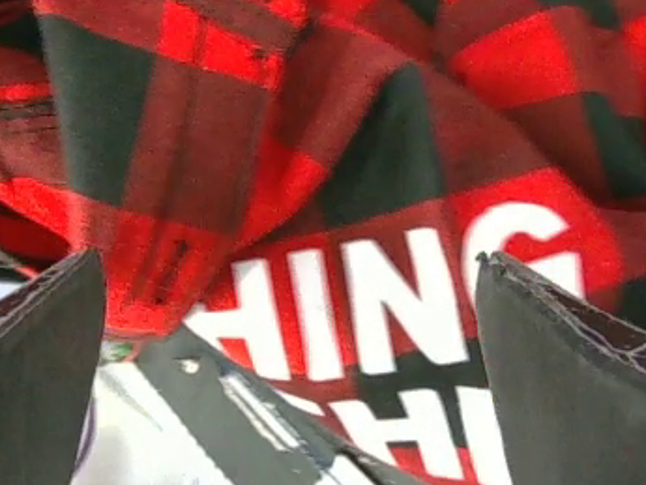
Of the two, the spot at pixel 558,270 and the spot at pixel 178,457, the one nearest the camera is the spot at pixel 558,270.
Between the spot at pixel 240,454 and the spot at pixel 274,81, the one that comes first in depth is the spot at pixel 274,81.
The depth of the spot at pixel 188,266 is 18.5 cm.
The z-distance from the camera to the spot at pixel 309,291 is 19.8 cm.
